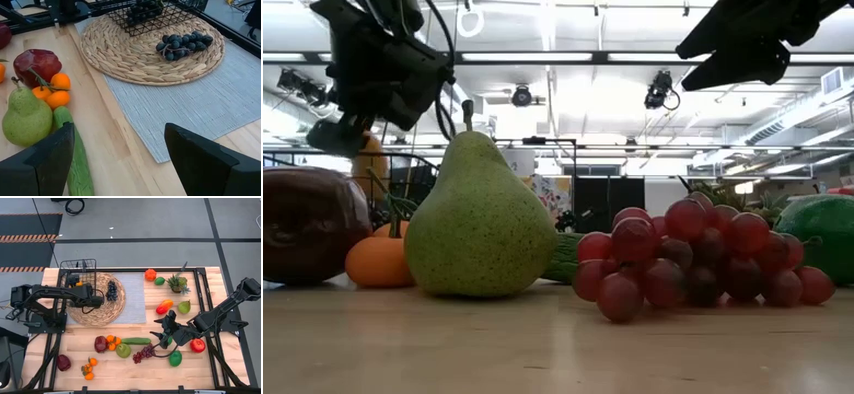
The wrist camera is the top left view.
How much farther forward along the gripper's axis is the pear near (x=26, y=117) than the fingertips, in centimeters? Don't use digits.
Thirteen centimetres.
Q: lateral offset of the pear near (x=26, y=117) from the end effector's fingertips. Give it in centimeters. Don't use digits.
Left twelve centimetres.
